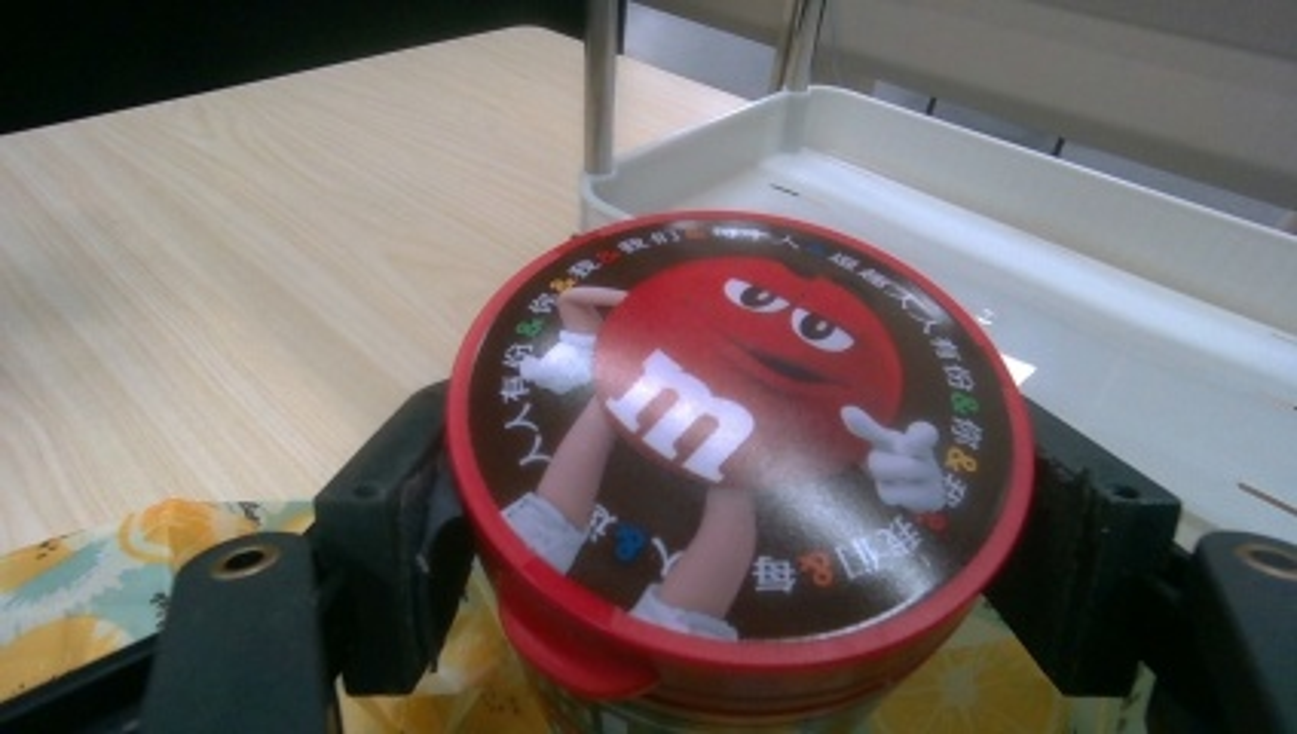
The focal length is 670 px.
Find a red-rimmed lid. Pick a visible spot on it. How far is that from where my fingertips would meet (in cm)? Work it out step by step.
Where the fingertips would meet: at (699, 405), depth ≈ 11.2 cm
Red-rimmed lid: at (741, 435), depth ≈ 7.3 cm
Forward = object depth - fingertip depth = 7.3 - 11.2 = -3.9 cm
Right of the fingertips ≈ 0.1 cm
Down from the fingertips ≈ 0.1 cm
Total distance = √(forward² + right² + down²) = √((-3.9)² + 0.1² + 0.1²) = 3.9 cm
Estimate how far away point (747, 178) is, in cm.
37.8
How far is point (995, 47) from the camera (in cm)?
131.2
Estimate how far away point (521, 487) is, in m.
0.068
